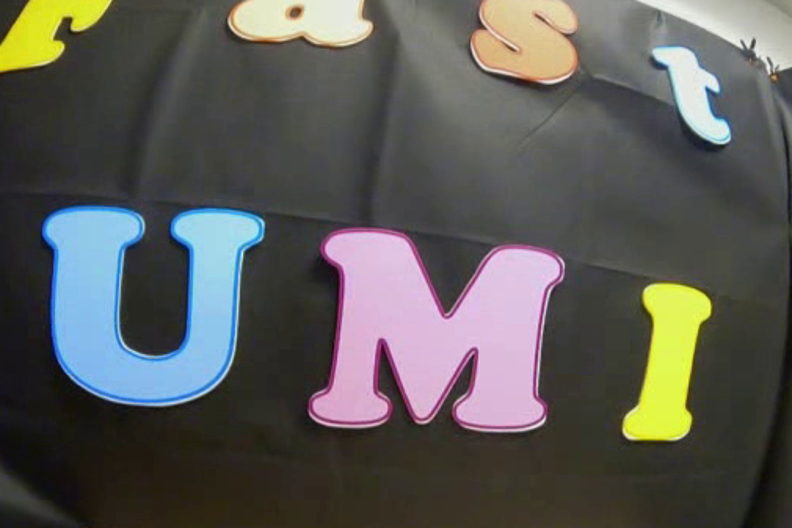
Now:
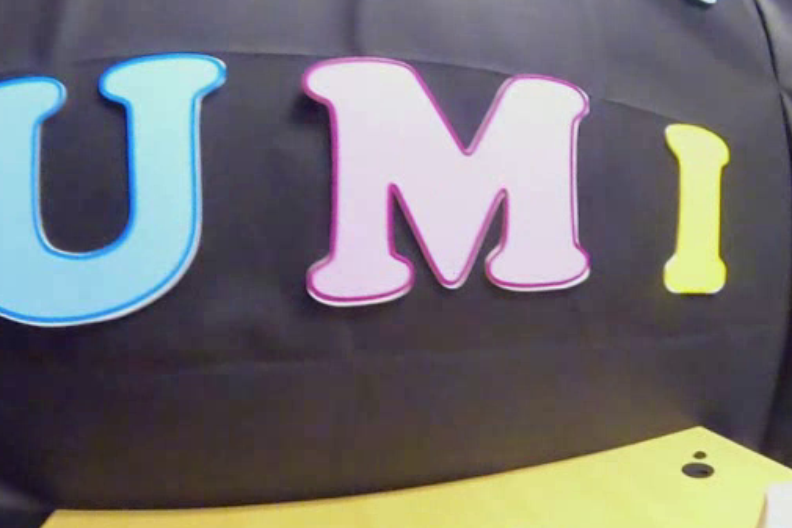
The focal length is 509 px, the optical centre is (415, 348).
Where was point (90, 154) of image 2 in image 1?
[160, 279]
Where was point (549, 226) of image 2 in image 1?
[513, 380]
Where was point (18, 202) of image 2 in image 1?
[104, 307]
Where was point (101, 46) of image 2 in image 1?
[173, 190]
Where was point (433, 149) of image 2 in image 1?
[419, 312]
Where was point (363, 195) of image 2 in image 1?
[358, 345]
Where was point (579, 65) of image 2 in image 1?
[566, 228]
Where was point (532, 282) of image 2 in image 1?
[492, 425]
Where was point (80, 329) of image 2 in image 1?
[138, 408]
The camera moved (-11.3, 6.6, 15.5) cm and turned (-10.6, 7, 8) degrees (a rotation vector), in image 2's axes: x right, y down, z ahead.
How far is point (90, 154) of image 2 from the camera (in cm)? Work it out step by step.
Same point in image 1: (160, 279)
Lens distortion: too large to triangulate
Depth by eye ~ 40.5 cm
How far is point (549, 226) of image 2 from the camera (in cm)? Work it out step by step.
Same point in image 1: (513, 380)
Lens distortion: too large to triangulate
Depth by eye ~ 59.1 cm
